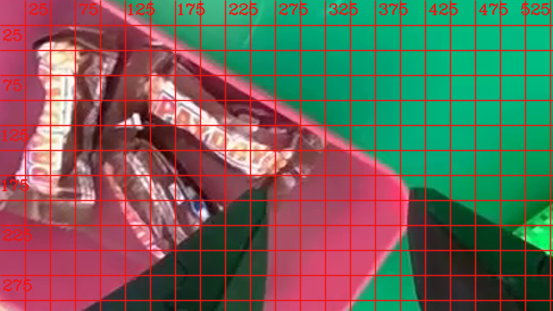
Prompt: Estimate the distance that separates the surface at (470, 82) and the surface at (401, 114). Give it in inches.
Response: Roughly 1.5 inches.

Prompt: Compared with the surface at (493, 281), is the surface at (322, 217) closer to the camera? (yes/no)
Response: no

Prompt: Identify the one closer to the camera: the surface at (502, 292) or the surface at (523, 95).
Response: The surface at (502, 292) is the nearer one.

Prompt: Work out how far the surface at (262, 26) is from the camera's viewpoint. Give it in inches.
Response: The depth is 9.9 inches.

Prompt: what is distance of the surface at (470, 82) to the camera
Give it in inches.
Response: Somewhere near 10.2 inches.

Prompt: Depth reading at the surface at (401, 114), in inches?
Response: Maybe 10.4 inches.

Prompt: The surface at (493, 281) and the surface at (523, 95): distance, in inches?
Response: I'd say 8.6 inches.

